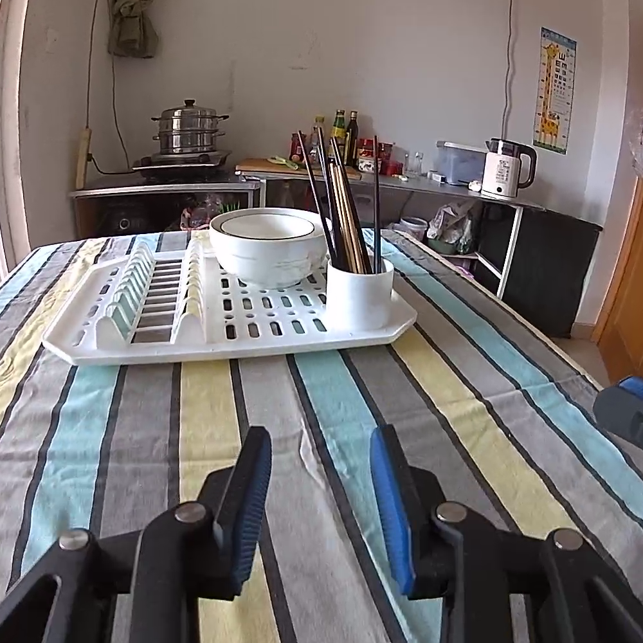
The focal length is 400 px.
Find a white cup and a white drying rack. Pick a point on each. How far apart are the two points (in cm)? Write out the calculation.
White cup: at (361, 292), depth ≈ 37.7 cm
White drying rack: at (170, 337), depth ≈ 36.0 cm
Difference in the image plane ≈ 18.7 cm
Depth difference = 37.7 - 36.0 = 1.7 cm
Distance = √(difference in the image plane² + depth difference²) = √(18.7² + 1.7²) = 18.8 cm
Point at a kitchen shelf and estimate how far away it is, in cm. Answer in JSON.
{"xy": [389, 182], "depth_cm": 136.2}
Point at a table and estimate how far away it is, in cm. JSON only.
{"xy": [67, 440], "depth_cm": 24.3}
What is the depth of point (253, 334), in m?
0.388
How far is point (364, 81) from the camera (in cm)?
149.3
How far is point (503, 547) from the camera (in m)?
0.065
